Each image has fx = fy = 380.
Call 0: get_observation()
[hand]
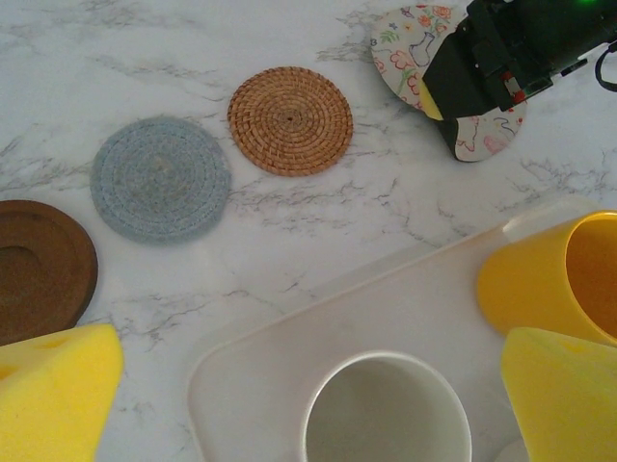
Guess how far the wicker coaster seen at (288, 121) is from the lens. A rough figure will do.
13 inches.
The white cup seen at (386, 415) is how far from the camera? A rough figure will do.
10 inches.
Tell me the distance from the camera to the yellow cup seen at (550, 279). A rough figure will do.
9 inches.
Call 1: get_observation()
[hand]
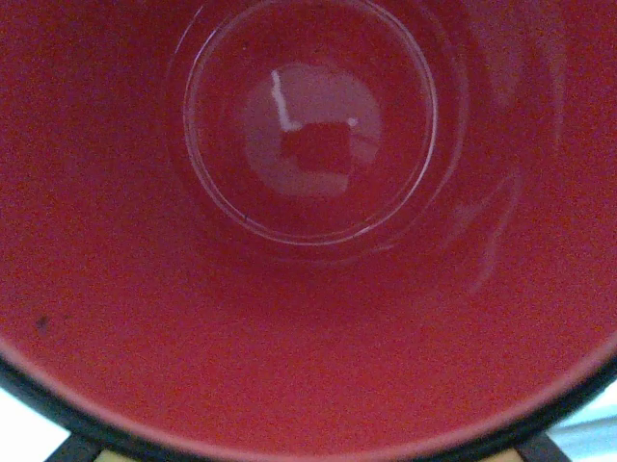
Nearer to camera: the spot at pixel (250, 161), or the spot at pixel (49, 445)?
The spot at pixel (250, 161).
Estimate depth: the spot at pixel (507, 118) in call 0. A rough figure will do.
14 inches.
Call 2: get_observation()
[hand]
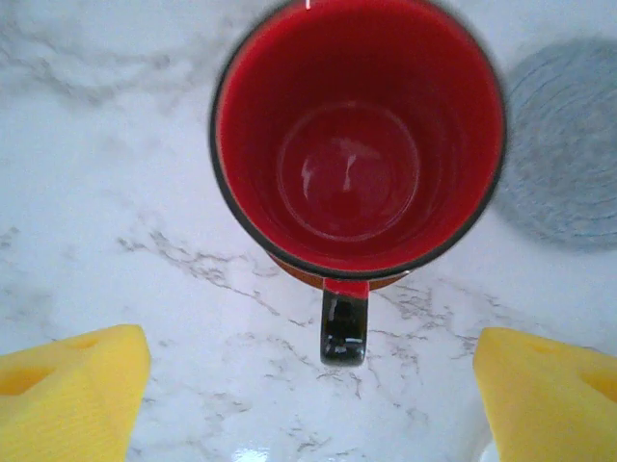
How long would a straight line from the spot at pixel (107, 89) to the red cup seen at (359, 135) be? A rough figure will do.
6 inches.
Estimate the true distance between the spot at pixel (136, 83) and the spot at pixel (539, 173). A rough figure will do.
9 inches.
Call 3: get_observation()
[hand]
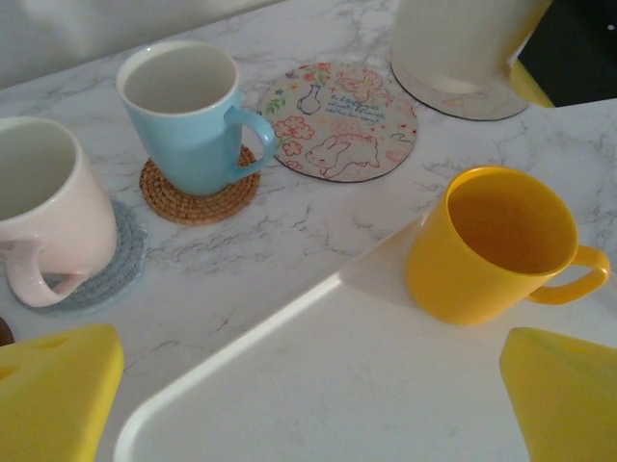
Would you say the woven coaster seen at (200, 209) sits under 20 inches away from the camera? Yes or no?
Yes.
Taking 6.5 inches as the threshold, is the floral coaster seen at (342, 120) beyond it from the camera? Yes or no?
Yes.
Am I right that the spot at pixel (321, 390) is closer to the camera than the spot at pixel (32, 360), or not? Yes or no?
No.
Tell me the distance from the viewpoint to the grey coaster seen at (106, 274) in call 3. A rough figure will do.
11 inches.
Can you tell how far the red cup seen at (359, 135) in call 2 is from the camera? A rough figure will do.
7 inches.
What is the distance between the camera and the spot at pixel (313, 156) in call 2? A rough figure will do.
8 inches.
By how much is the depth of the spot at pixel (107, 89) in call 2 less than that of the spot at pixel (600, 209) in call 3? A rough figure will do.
6 inches.
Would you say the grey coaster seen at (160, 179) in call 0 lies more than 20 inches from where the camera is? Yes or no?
No.
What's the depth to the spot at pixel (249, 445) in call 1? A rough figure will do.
2 inches.
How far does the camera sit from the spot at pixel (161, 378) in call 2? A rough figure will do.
8 inches.
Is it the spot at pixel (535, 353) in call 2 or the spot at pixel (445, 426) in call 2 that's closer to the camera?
The spot at pixel (535, 353) in call 2.
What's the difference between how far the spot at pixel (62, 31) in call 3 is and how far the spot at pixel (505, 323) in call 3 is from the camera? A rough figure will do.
4 inches.
